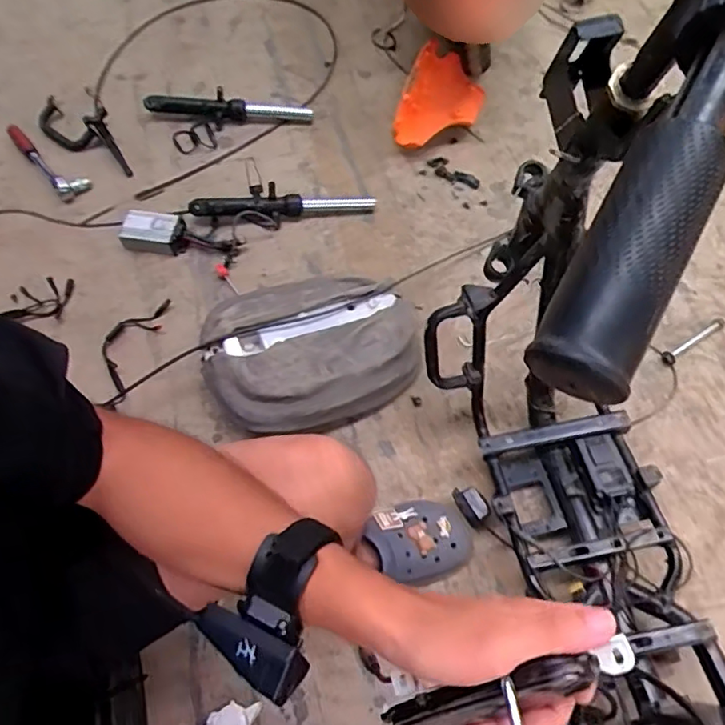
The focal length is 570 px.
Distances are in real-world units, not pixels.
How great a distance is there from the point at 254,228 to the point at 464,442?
524 mm

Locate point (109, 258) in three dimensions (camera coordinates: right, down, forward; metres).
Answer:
(-0.447, -0.183, 1.005)

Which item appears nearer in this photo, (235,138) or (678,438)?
(678,438)

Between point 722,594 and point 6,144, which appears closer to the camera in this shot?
point 722,594

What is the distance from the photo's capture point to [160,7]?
115.7 cm

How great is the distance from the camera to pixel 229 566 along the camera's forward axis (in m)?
0.348

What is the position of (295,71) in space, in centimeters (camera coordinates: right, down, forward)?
(-13.7, -59.7, 117.0)

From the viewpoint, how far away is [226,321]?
0.865 m

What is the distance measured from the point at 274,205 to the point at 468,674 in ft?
2.880

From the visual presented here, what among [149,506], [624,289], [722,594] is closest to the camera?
[624,289]

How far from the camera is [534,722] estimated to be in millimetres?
321

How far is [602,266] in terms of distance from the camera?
0.648 feet

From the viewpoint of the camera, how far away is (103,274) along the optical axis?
991 mm

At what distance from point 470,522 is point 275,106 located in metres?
0.849

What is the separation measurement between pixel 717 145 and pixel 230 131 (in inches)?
41.08

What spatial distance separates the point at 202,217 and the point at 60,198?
0.260 m

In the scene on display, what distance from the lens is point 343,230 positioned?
106.6 cm

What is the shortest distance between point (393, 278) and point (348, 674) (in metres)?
0.634

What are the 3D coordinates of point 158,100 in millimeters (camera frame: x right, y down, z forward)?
(-389, -499, 1084)

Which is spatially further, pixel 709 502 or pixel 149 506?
pixel 709 502

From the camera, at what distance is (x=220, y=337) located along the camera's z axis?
2.811 feet

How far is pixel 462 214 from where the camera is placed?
1100 millimetres

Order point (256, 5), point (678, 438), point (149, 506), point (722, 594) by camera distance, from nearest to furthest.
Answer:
1. point (149, 506)
2. point (722, 594)
3. point (678, 438)
4. point (256, 5)
